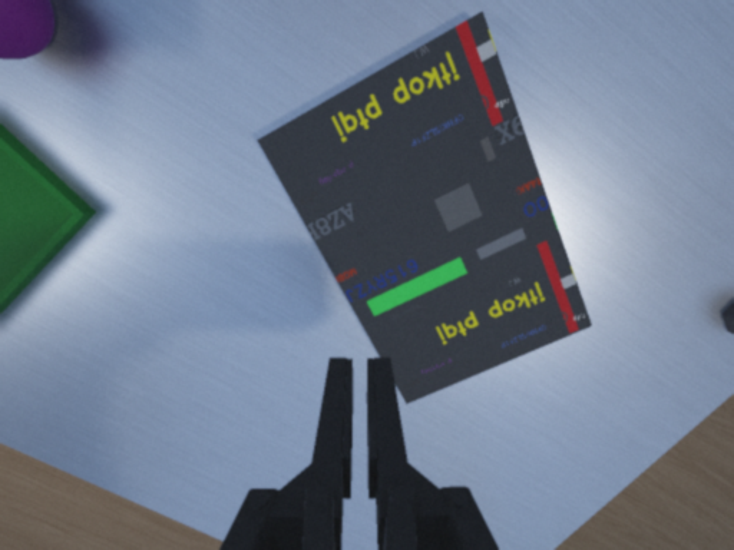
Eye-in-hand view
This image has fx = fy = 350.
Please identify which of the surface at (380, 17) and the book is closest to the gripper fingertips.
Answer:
the book
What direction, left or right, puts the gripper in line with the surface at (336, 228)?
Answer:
left
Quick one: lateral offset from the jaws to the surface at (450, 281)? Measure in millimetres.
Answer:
right: 55 mm
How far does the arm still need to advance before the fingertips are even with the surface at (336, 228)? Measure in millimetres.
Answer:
90 mm
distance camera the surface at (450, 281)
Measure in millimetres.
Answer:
214 mm
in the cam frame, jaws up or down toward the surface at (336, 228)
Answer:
up
